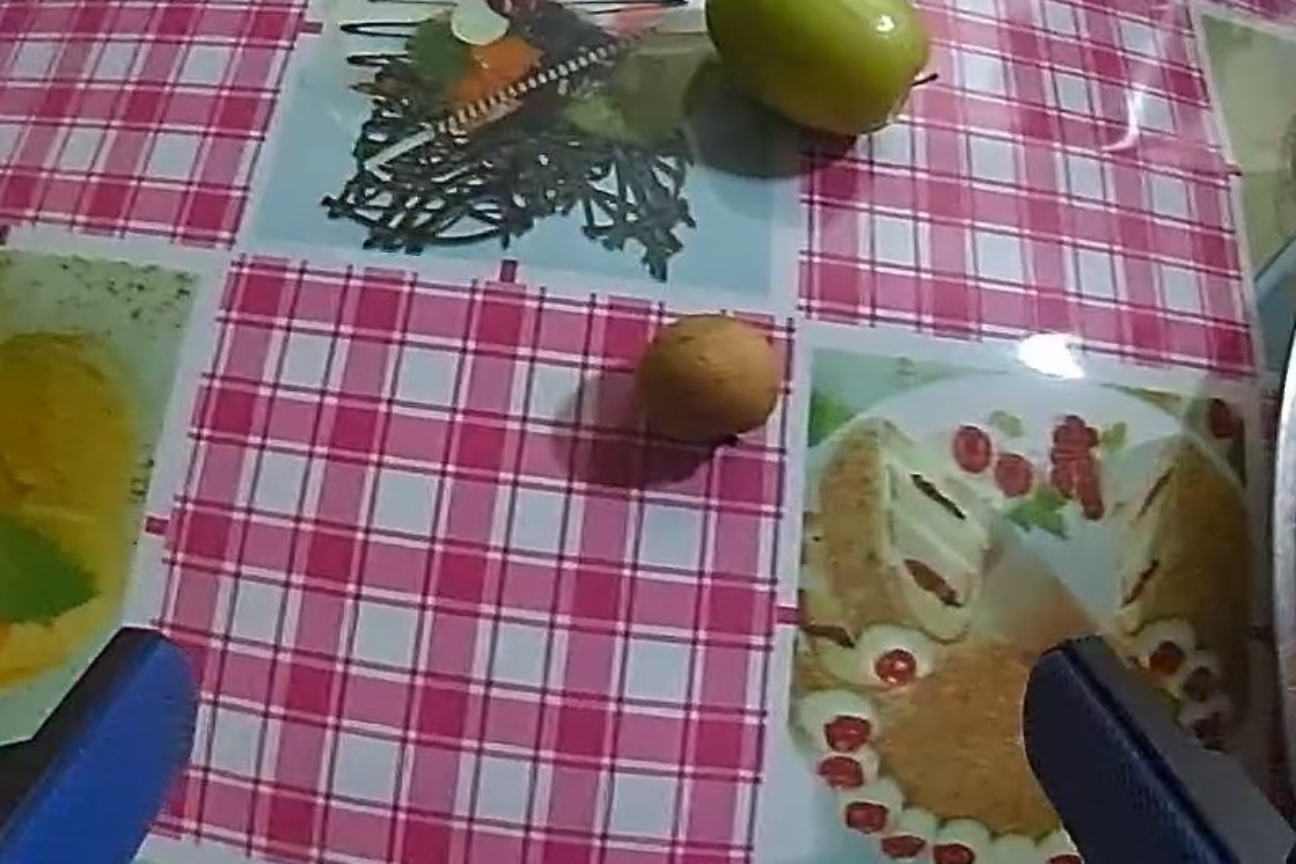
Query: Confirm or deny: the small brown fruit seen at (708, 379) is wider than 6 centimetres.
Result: No
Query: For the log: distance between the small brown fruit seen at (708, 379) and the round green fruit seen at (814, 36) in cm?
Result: 7.6
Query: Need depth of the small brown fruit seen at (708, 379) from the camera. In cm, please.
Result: 17.8
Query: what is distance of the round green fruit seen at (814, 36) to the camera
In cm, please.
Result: 19.6
